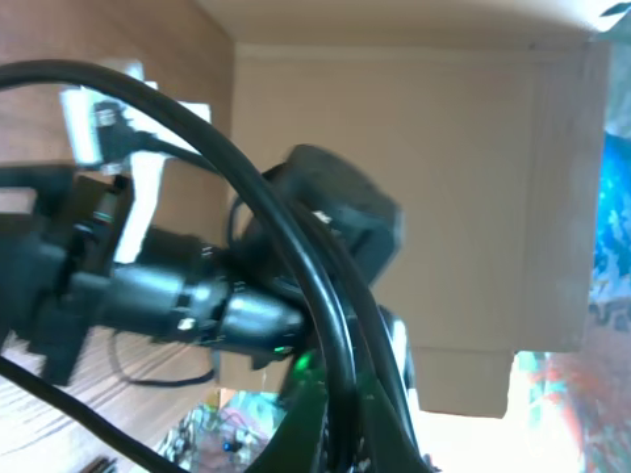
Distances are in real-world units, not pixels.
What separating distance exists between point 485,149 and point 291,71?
0.45m

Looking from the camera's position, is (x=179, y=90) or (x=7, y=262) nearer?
(x=7, y=262)

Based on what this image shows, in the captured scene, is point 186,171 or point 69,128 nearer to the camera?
point 69,128

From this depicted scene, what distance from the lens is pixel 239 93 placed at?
3.131ft

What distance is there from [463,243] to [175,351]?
61.1 centimetres

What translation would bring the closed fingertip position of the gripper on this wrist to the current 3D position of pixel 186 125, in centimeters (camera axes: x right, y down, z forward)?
(-3.5, -5.9, 0.4)

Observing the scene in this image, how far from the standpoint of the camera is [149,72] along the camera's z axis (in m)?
0.67

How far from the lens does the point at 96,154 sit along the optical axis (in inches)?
6.82

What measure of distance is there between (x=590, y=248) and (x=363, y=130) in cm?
53.5

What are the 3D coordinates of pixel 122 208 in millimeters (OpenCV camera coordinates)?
(-88, -13, 203)

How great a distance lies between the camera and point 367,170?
91.2 cm

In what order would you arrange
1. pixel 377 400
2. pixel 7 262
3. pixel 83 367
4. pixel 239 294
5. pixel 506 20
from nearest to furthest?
1. pixel 377 400
2. pixel 7 262
3. pixel 239 294
4. pixel 83 367
5. pixel 506 20

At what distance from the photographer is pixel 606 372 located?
6.498ft

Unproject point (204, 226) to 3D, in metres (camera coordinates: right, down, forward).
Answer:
(-0.224, -0.020, 0.885)

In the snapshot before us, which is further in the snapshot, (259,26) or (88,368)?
(259,26)

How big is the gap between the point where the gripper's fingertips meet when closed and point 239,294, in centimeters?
13.9

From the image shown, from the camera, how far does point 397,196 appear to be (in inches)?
35.58

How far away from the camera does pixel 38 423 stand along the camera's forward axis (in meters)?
0.52

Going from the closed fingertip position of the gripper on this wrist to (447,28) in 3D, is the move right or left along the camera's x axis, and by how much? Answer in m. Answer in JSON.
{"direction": "right", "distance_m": 0.244}

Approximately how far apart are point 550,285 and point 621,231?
1440 millimetres

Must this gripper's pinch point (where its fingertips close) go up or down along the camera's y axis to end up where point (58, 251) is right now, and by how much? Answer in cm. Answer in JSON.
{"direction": "up", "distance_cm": 2.8}

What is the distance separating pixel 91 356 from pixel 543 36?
0.94 meters

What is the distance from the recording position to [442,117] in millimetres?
871

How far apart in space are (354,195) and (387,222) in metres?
0.02

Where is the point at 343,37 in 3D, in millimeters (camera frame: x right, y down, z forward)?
(58, -404, 861)

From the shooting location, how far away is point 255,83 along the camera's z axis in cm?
94.5

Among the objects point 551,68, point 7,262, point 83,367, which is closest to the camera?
point 7,262
